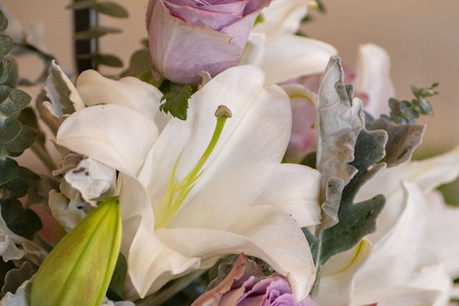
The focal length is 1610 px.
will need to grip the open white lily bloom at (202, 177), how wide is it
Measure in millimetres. 127mm
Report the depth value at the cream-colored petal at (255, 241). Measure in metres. 0.736m
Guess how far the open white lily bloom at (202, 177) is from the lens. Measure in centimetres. 77.0cm
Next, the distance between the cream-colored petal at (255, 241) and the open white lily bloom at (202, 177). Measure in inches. 2.1in
